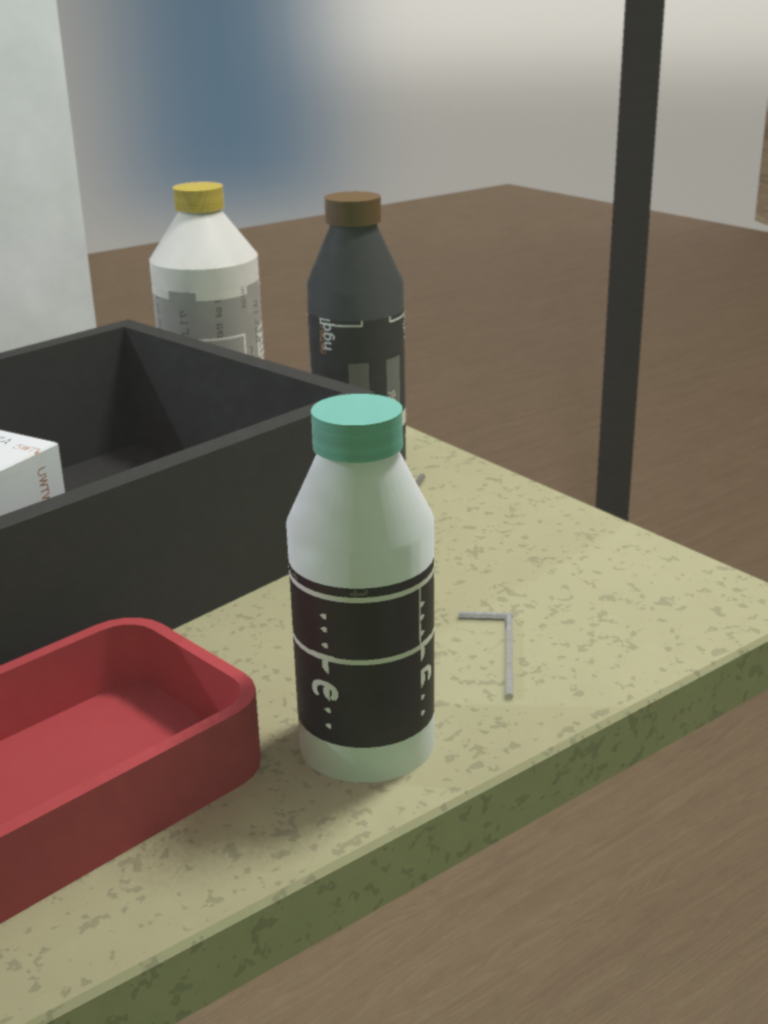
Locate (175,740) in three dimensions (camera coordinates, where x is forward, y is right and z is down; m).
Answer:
(0.406, -0.070, 0.076)

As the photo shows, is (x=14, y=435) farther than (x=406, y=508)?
Yes

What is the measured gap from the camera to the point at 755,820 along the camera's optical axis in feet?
5.939

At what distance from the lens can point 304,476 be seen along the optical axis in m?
0.567

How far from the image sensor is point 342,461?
39.2cm

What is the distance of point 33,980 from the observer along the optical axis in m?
0.352

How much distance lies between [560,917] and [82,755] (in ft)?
4.342

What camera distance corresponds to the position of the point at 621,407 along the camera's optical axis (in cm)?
221.0

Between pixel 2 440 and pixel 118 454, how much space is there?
195mm

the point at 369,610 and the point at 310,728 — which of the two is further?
the point at 310,728

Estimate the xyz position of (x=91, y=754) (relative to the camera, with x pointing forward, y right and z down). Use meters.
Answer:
(0.446, -0.107, 0.089)

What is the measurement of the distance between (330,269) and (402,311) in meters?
0.047

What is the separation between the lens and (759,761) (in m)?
1.940

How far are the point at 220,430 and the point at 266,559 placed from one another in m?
0.127

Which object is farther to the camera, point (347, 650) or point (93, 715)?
point (93, 715)

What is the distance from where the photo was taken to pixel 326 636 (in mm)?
410

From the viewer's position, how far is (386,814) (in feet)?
1.366

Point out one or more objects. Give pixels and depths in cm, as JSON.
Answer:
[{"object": "hex key", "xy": [508, 642], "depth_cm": 51.2}]
